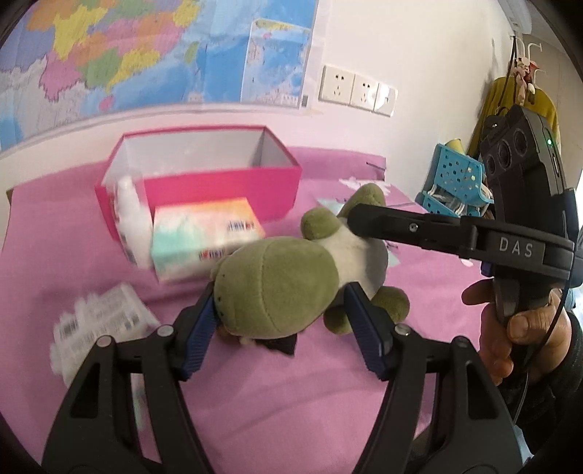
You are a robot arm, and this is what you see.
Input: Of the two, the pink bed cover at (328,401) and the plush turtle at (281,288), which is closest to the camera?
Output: plush turtle
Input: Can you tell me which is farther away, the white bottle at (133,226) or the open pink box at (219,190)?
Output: open pink box
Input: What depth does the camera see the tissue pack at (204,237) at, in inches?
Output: 8.8
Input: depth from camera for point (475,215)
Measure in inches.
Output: 31.8
